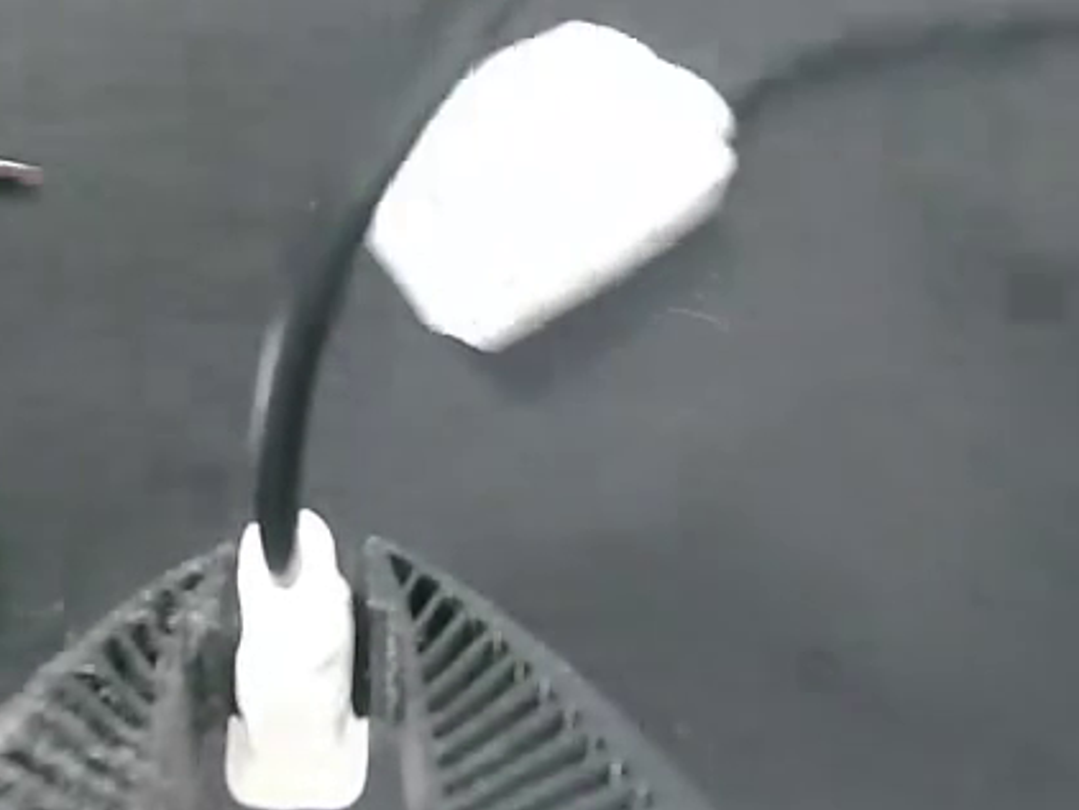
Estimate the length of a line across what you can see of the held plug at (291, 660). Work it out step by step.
True size ≈ 1.2 cm
Opposite edges: (236, 660), (351, 660)
Size in the image = 351 − 236 = 115 px
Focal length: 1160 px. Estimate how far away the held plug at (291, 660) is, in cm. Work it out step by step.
Depth = focal length × true size / size in the image = 1160 × 1.2 / 115 = 12.1 cm
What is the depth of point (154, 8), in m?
0.202
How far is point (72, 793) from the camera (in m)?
0.093
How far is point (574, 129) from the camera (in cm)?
17.7
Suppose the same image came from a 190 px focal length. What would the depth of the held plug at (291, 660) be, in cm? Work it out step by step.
Depth = focal length × true size / size in the image = 190 × 1.2 / 115 = 2.0 cm
